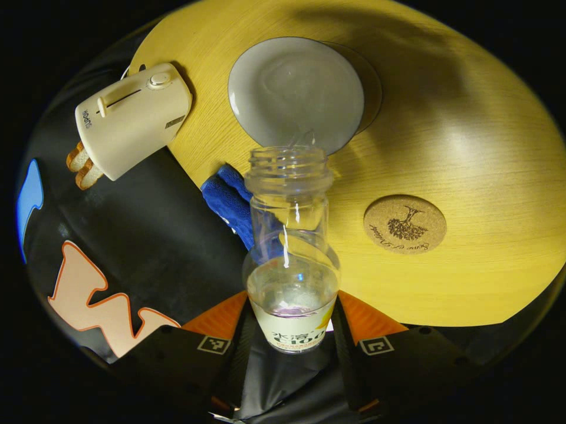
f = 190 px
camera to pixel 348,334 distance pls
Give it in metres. Pixel 348,334 sits about 0.076 metres away.
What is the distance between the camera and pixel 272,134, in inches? It's 4.4 inches away.
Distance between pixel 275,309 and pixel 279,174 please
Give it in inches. My estimate is 3.1 inches.
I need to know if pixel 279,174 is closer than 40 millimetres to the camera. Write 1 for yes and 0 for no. 0
